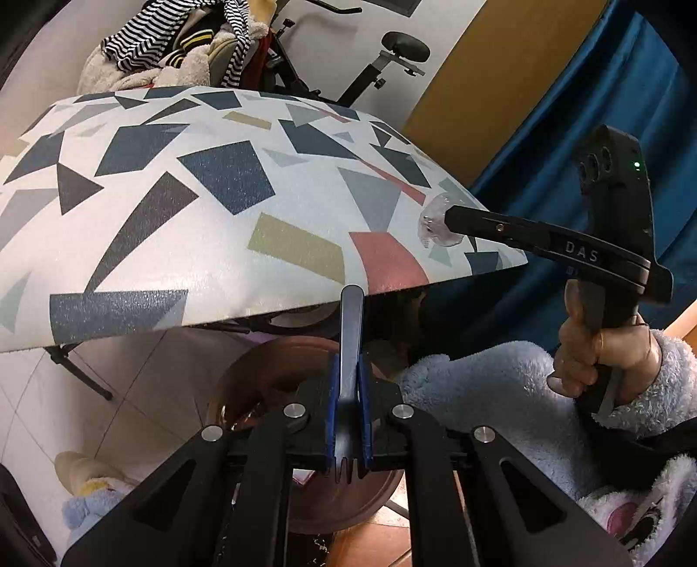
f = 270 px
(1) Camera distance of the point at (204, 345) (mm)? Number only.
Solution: 601
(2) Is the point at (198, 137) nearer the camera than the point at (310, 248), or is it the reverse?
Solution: point at (310, 248)
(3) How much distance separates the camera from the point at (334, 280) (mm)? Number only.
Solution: 227
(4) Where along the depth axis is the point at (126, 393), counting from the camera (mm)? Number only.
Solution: 436
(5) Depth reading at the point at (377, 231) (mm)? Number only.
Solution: 289
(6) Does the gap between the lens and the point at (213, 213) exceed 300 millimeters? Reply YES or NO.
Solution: NO
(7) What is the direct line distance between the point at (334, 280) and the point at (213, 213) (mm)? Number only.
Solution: 124
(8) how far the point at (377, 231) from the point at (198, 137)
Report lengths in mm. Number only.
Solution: 269
